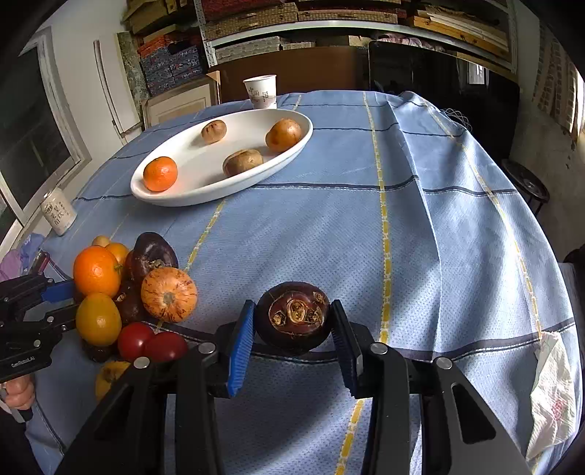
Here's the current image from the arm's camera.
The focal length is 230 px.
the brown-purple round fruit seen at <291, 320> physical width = 4 centimetres
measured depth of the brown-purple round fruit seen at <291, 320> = 11 centimetres
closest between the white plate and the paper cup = the white plate
